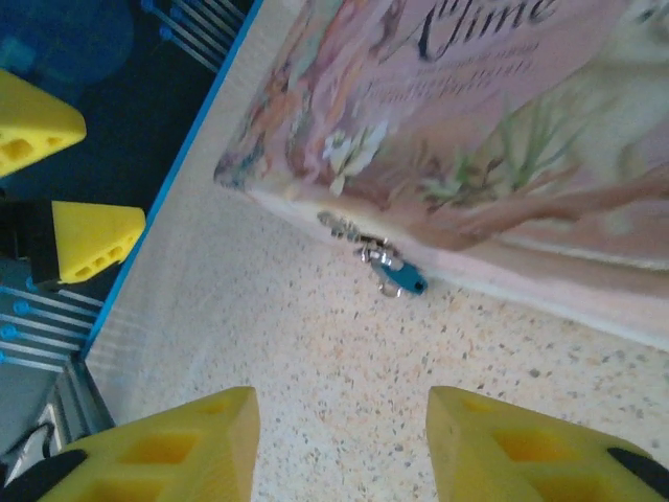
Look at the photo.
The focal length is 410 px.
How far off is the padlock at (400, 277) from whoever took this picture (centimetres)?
approx. 19.4 centimetres
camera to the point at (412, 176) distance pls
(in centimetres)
approx. 12.9 centimetres
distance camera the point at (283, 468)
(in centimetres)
approx. 23.2 centimetres
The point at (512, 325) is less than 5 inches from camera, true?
no
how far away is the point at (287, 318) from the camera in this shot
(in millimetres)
approx. 283 millimetres
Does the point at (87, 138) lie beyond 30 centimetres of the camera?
yes
